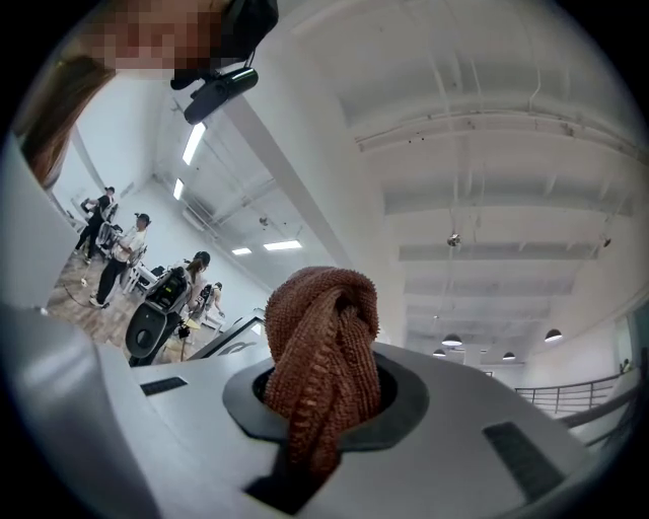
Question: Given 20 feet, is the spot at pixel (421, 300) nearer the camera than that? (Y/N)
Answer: Y

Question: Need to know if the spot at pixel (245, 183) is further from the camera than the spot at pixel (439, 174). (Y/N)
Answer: Y

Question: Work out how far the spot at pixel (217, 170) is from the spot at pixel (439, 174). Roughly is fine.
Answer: roughly 16 feet

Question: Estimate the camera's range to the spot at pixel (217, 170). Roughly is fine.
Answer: roughly 10 feet

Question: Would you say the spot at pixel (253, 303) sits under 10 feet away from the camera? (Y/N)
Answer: N

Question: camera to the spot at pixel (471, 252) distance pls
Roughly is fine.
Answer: roughly 9 feet

